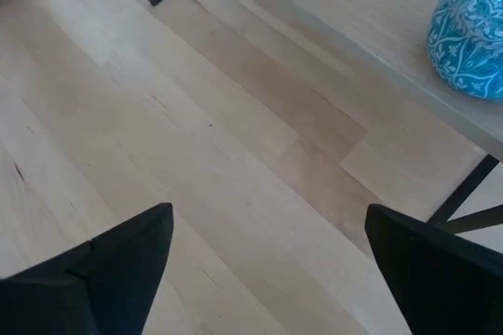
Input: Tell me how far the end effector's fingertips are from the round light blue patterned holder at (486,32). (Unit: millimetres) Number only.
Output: 105
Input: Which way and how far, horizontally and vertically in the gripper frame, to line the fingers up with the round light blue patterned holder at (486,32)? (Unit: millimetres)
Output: right: 80, up: 64
